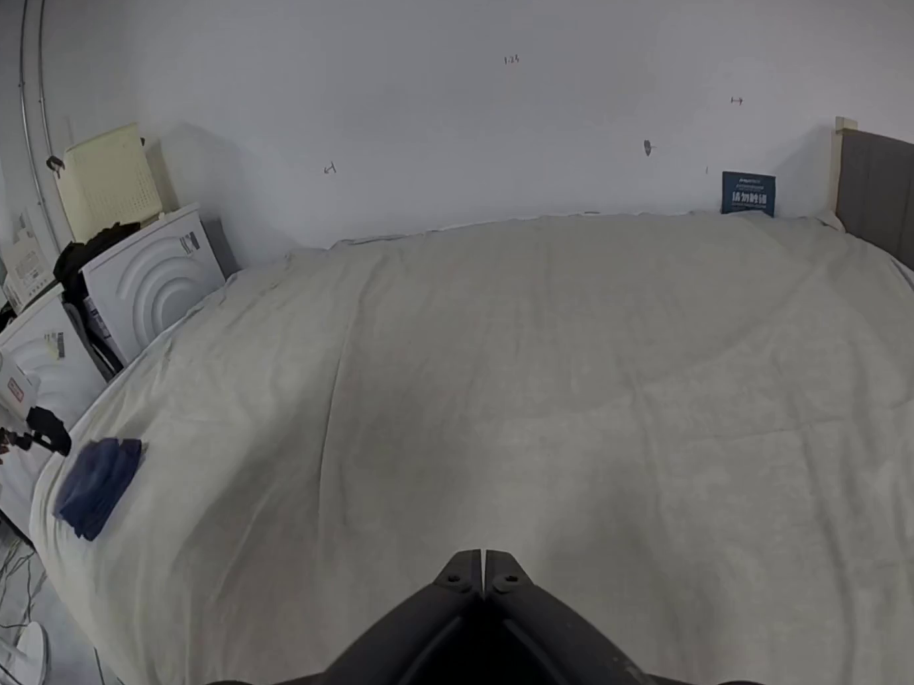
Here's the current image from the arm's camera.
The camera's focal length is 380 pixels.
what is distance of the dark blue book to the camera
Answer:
Around 813 millimetres.
